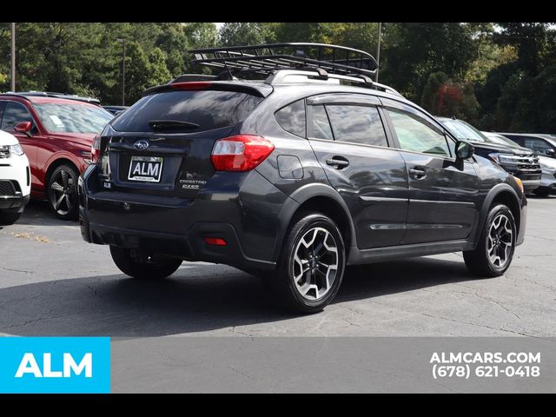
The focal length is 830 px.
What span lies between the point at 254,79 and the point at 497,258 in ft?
10.2

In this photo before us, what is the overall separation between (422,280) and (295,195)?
254cm

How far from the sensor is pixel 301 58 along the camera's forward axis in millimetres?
6996

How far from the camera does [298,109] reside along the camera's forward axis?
6.38 m

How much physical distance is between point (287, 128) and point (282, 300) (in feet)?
4.20

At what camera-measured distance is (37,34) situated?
205 feet

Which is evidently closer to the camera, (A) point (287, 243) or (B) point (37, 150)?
(A) point (287, 243)

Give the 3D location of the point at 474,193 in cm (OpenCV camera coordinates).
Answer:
(187, -14, 792)

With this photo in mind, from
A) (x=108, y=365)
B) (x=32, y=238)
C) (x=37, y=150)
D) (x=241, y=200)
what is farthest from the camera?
(x=37, y=150)

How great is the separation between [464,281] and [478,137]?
12.6 m

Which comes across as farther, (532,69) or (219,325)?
(532,69)

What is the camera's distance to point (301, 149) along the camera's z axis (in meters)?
6.16

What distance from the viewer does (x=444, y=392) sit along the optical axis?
443 centimetres

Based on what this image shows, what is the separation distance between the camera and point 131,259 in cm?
723

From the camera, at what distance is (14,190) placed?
995 centimetres

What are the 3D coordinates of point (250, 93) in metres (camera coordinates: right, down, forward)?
(-0.20, -0.86, 6.20)

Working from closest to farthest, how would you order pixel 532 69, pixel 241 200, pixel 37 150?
pixel 241 200 < pixel 37 150 < pixel 532 69

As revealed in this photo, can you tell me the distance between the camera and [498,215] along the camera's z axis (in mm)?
8211

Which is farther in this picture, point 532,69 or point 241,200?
point 532,69

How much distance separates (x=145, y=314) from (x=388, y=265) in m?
3.51

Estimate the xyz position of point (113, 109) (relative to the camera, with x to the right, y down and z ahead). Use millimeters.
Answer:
(-4702, -2816, 23766)

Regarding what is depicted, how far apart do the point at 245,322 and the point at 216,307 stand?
554mm

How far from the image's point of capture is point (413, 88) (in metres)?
72.2
